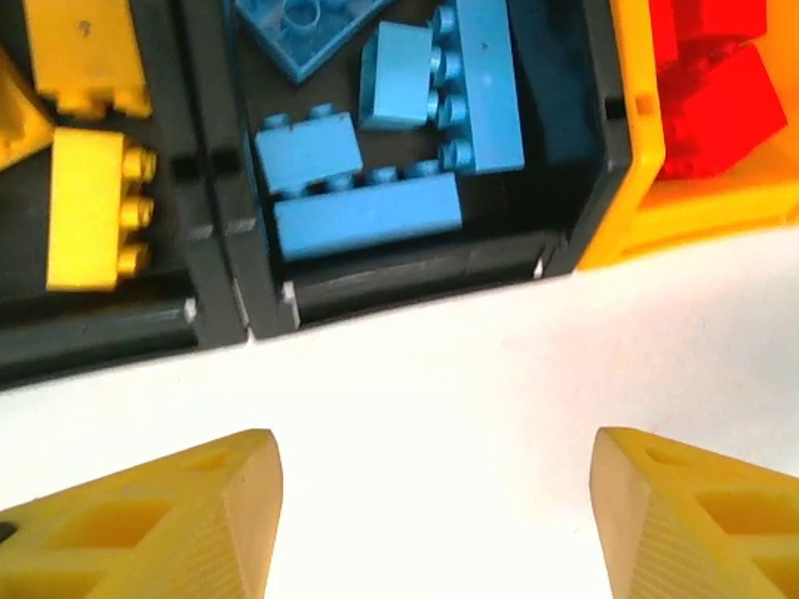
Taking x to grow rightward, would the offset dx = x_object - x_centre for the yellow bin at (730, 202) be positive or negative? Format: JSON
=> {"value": "positive"}
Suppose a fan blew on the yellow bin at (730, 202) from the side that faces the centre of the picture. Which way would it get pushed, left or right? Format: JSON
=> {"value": "right"}
